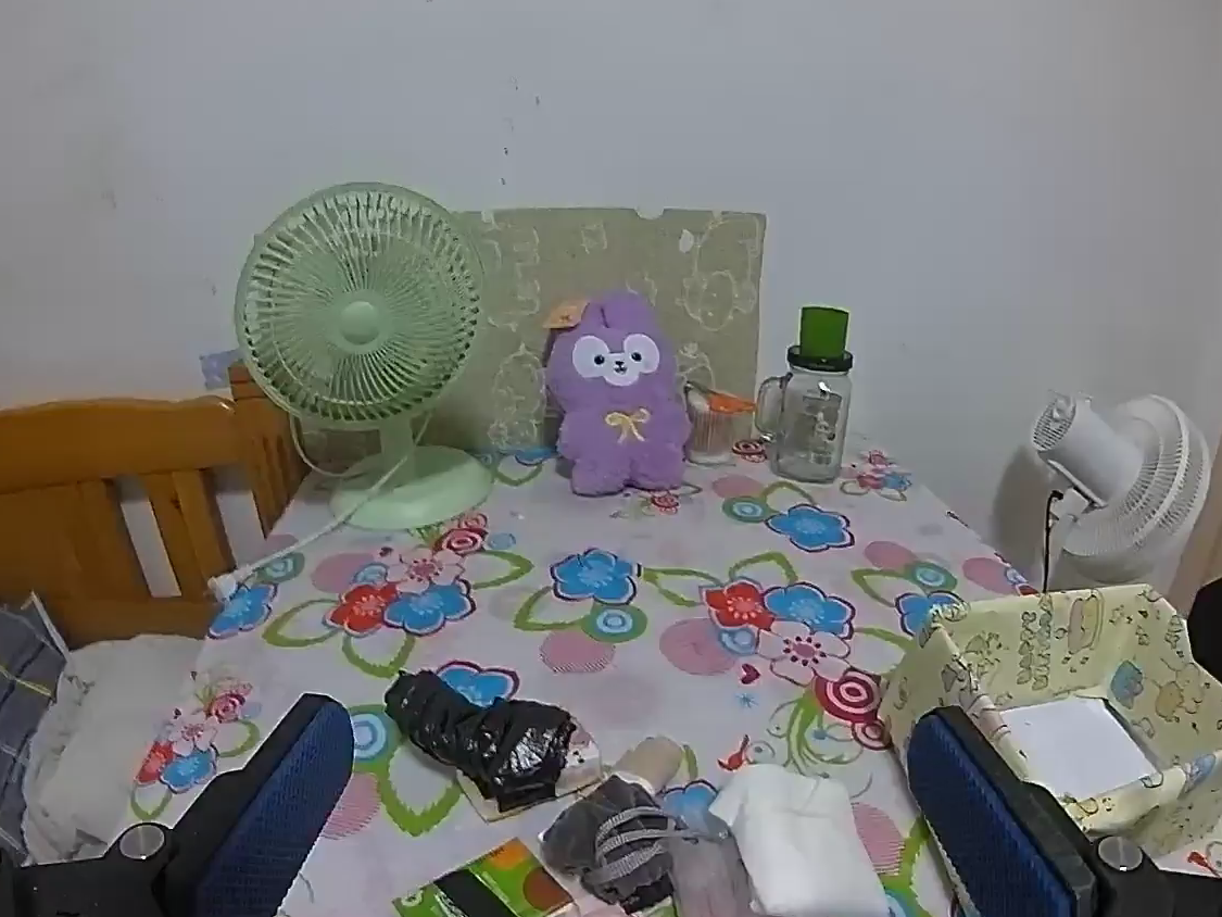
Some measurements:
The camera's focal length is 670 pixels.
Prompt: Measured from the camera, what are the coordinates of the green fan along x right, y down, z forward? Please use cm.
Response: [-21.2, -15.9, 48.0]

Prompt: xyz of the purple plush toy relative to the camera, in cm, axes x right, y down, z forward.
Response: [-1.7, -14.8, 68.1]

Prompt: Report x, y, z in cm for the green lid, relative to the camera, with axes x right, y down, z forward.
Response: [20.3, -19.0, 65.8]

